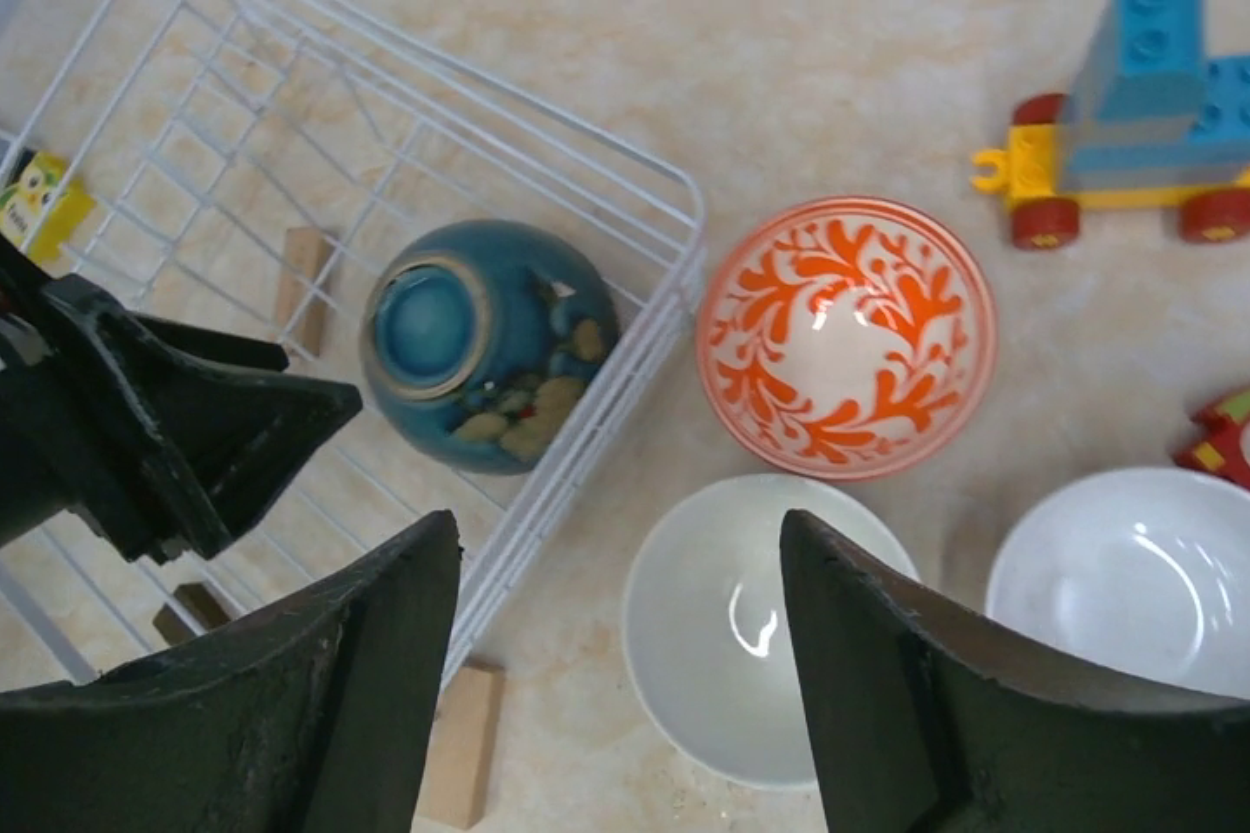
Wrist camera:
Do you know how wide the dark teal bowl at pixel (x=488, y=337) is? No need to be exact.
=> 4 inches.
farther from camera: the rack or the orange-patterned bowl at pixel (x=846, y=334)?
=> The rack.
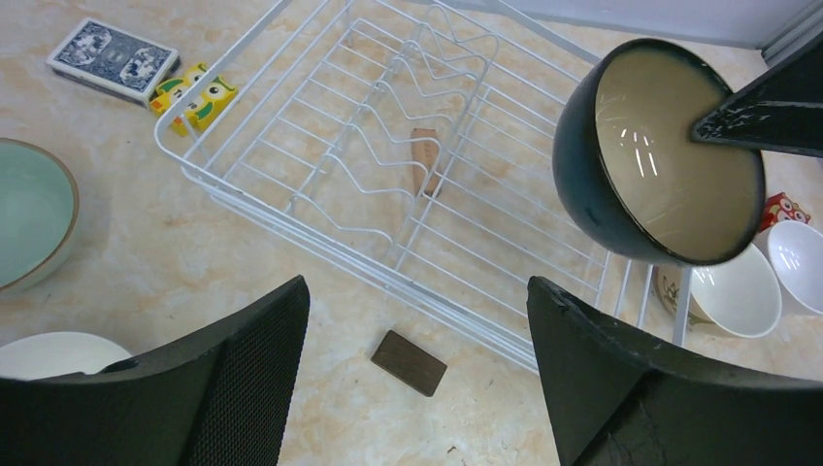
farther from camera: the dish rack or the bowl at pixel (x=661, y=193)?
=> The dish rack.
